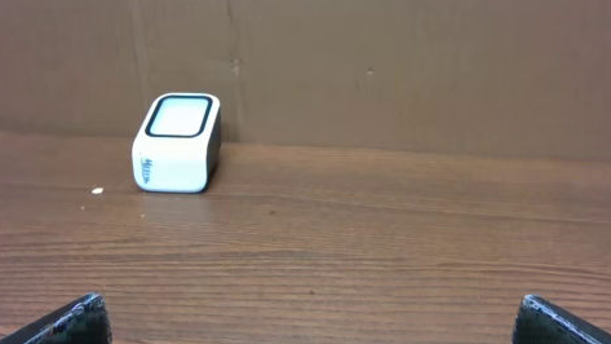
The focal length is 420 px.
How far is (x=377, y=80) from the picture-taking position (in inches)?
23.50

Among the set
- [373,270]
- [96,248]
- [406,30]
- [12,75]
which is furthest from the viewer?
[12,75]

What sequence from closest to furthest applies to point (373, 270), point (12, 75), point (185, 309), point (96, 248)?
point (185, 309), point (373, 270), point (96, 248), point (12, 75)

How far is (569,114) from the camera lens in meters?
0.589

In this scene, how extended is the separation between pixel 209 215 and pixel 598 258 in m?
0.398

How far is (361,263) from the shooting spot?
1.295 feet

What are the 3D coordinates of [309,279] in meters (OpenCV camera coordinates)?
(0.004, 0.096, 0.374)

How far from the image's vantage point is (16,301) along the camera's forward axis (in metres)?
0.348

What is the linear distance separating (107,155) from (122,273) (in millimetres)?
281

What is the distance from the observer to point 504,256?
1.325 feet

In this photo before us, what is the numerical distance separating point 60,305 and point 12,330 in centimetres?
3.5

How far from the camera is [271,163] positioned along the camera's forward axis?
0.588 m

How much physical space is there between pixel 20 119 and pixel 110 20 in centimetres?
25.1

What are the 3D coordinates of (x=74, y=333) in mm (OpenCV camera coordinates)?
(-45, 32, 82)

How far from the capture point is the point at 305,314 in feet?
1.108

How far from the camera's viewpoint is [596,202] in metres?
0.500

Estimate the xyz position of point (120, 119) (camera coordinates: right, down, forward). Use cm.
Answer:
(-29.6, -8.4, 67.0)

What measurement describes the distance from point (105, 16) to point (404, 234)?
0.513 meters

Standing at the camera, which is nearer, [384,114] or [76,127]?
[384,114]

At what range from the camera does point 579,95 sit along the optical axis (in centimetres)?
57.5

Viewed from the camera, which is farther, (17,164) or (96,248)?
(17,164)

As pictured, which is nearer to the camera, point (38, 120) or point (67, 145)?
point (67, 145)

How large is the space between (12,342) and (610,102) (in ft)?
2.313
